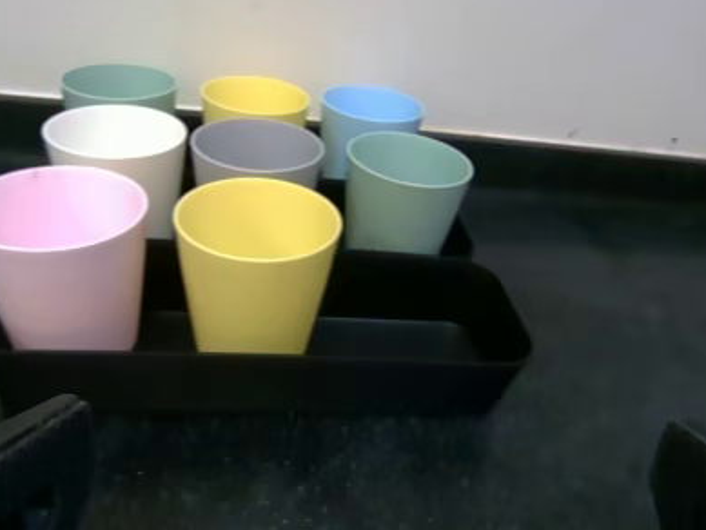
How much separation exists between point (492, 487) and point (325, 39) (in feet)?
1.155

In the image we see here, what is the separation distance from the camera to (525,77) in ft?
1.636

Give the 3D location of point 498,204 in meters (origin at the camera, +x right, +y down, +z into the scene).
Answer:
(0.128, -0.054, 0.523)

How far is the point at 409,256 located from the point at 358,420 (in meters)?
0.098

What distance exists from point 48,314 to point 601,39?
0.457m

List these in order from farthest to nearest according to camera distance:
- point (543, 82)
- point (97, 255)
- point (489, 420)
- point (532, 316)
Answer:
point (543, 82) → point (532, 316) → point (489, 420) → point (97, 255)

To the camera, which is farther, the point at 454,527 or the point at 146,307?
the point at 146,307

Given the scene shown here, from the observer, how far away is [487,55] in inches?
19.12

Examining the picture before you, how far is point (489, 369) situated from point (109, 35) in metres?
0.376

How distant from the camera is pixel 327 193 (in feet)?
1.333

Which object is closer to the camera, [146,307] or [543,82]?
[146,307]

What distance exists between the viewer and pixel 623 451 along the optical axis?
305mm

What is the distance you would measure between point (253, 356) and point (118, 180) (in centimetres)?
10.8

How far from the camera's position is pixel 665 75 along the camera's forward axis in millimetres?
504

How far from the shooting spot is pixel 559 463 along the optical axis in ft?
0.961

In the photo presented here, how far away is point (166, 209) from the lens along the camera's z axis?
1.131ft

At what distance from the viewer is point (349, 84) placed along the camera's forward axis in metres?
0.489

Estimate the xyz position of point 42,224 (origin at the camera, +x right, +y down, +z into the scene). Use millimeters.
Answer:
(-150, -20, 281)

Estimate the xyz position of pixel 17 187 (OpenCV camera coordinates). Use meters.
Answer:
(-0.156, -0.036, 0.269)

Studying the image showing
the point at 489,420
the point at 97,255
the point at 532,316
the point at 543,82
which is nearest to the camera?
the point at 97,255

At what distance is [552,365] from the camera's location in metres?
0.353

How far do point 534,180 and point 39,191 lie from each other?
0.416 metres

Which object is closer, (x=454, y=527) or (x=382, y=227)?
(x=454, y=527)
